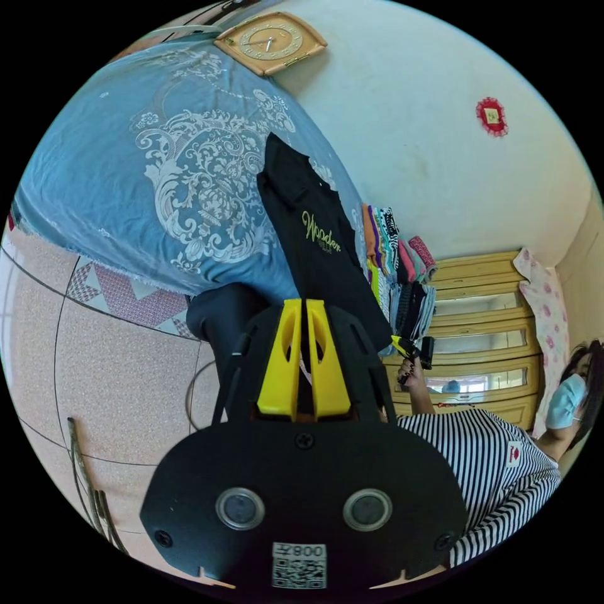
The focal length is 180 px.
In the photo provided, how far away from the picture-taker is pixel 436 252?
2108mm

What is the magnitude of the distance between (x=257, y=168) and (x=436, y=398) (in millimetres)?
2822

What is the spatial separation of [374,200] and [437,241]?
3.788 feet

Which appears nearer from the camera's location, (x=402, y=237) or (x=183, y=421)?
(x=183, y=421)

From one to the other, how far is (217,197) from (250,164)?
0.729ft

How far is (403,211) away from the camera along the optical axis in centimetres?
160.9

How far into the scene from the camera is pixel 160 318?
0.81 meters

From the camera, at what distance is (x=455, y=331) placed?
72.63 inches

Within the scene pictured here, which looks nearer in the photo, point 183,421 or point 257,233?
point 257,233

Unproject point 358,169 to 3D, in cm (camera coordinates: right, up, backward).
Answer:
(49.2, 123.8, -126.2)

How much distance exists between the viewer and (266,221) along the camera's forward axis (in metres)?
0.49

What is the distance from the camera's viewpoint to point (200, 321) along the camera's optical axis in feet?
1.58

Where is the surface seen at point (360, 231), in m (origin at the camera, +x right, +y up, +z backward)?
(0.482, 0.637, -1.368)

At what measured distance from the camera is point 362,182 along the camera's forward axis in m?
1.39

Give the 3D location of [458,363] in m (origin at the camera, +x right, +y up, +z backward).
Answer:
(2.026, -0.727, -1.713)

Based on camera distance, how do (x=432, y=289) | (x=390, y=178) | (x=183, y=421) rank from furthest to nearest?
(x=432, y=289) → (x=390, y=178) → (x=183, y=421)

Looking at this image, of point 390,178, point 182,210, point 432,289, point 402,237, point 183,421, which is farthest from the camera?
point 402,237

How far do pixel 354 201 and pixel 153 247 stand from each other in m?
1.53

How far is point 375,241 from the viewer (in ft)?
4.50

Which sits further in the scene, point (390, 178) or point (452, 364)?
point (452, 364)

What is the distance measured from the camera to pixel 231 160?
397mm

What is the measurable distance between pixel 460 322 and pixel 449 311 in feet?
0.76

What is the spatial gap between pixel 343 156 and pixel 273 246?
1354 millimetres
